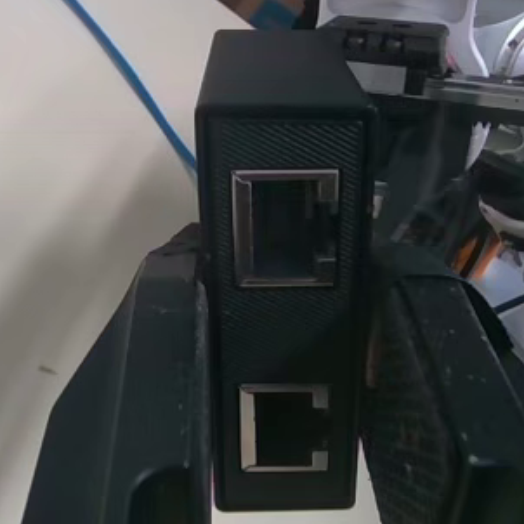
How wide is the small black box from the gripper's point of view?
My estimate is 0.8 in.

